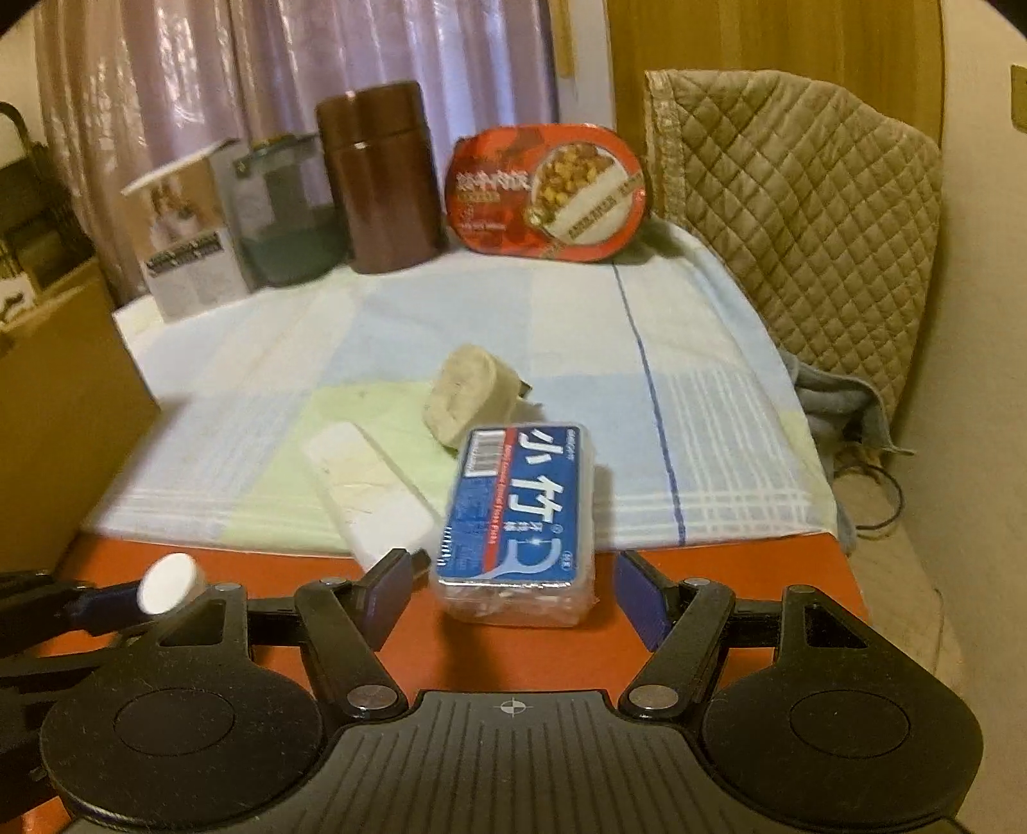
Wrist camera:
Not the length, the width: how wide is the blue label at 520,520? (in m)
0.047
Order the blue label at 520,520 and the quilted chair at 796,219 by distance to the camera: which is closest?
blue label
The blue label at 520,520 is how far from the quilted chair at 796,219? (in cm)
48.9
